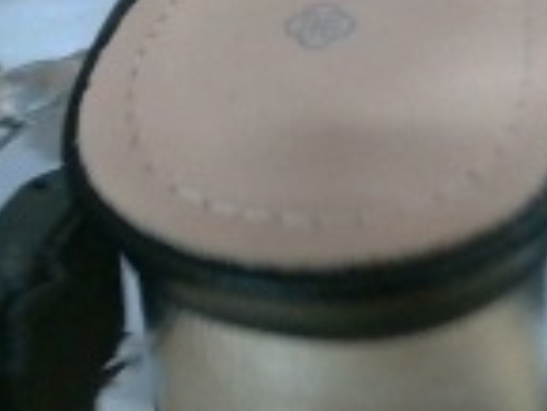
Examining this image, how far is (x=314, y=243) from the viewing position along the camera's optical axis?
7.1cm

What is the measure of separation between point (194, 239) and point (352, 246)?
0.014 meters

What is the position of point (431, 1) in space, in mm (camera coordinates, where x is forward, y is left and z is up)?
(87, -17, 22)

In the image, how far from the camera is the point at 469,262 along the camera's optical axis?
0.068 meters

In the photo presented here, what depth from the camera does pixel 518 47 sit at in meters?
0.081

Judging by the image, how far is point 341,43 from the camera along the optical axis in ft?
0.278

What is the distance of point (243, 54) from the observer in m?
0.085

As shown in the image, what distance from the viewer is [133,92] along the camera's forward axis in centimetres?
7.3

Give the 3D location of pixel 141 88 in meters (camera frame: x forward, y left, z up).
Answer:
(0.073, 0.012, 0.010)

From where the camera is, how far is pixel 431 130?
76 mm

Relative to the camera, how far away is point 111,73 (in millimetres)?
73

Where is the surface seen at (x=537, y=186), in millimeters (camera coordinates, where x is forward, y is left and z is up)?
(70, -23, 2)

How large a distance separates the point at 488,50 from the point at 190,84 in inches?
1.18

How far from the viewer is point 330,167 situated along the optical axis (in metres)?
0.075
